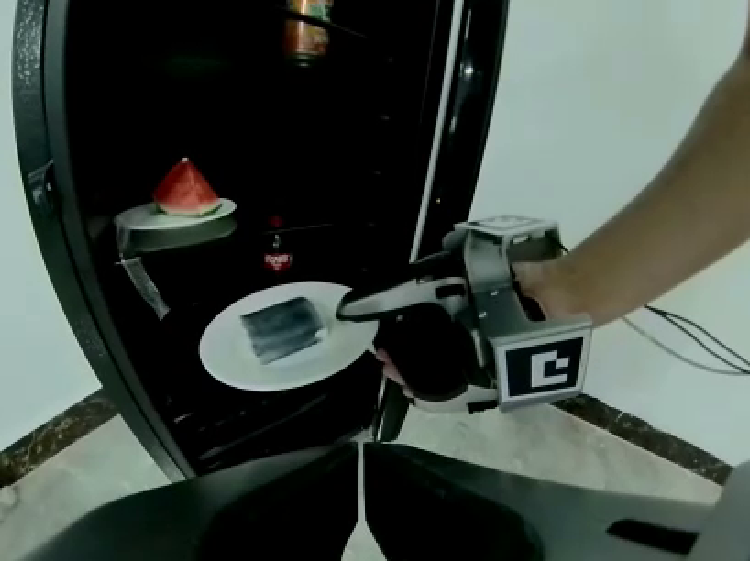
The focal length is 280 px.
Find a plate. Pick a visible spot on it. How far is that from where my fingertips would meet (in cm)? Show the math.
Where the fingertips would meet: pixel (372, 440), depth ≈ 11.0 cm
Plate: pixel (224, 345), depth ≈ 21.6 cm
Forward = object depth - fingertip depth = 21.6 - 11.0 = 10.6 cm
Right of the fingertips ≈ -11.5 cm
Down from the fingertips ≈ -2.6 cm
Total distance = √(forward² + right² + down²) = √(10.6² + (-11.5)² + (-2.6)²) = 15.9 cm
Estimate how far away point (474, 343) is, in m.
0.157
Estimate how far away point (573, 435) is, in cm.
60.3
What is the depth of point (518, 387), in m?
0.146
